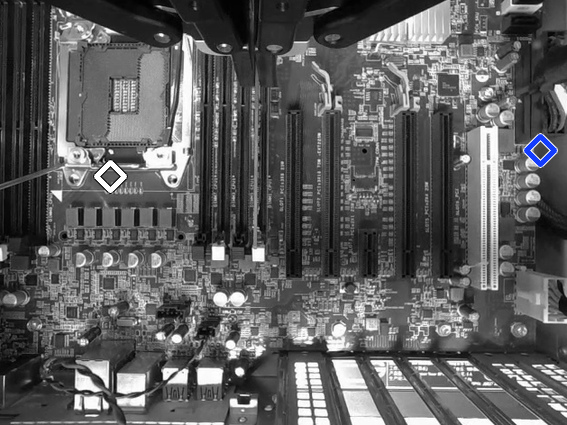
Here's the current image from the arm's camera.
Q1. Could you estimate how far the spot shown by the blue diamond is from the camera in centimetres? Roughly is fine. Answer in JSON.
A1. {"estimate_cm": 19}

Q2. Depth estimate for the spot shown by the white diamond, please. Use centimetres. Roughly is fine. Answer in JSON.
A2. {"estimate_cm": 20}

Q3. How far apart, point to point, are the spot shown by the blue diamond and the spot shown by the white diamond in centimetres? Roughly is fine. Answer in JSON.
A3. {"estimate_cm": 24}

